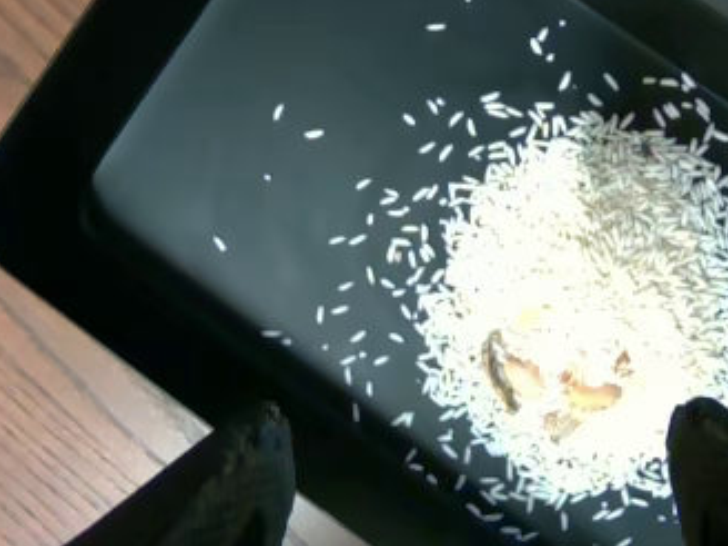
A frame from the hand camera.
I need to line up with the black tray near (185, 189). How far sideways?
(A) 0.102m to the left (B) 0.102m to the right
A
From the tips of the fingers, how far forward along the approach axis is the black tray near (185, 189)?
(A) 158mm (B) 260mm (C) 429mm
A
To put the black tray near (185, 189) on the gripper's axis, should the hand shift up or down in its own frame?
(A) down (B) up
A
